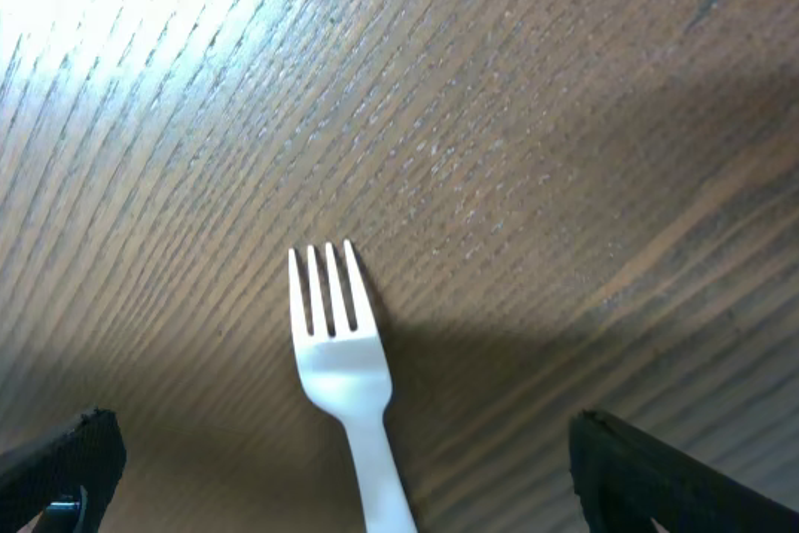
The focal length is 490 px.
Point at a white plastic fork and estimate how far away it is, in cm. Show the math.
Pixel: (341, 359)
Edge pixels: (311, 400), (391, 380)
Size in pixels = sqrt((391 - 311)^2 + (400 - 380)^2) = 82 px
Physical size ≈ 2.5 cm
Depth = focal length * physical size / size in pixels = 490 * 2.5 / 82 = 14.9 cm
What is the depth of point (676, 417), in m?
0.140
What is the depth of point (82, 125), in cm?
12.8
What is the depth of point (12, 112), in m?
0.130
